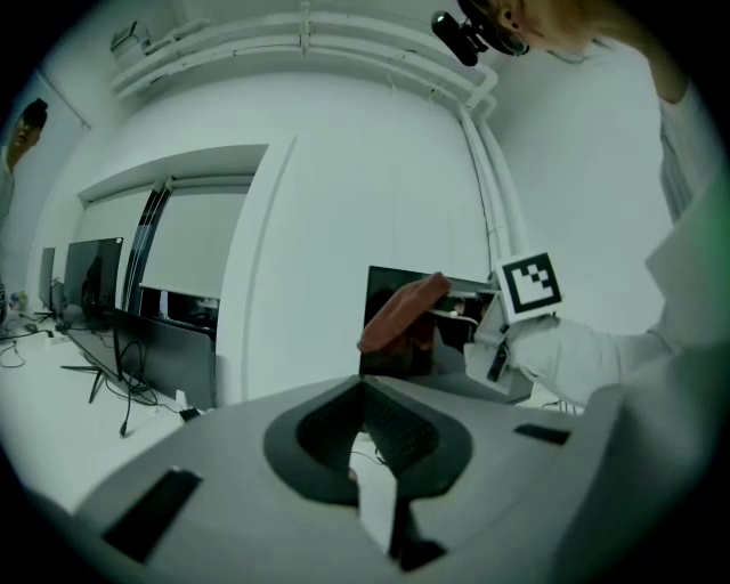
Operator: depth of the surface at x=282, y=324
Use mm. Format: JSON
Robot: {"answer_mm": 518}
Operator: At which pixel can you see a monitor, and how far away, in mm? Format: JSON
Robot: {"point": [382, 293], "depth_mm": 343}
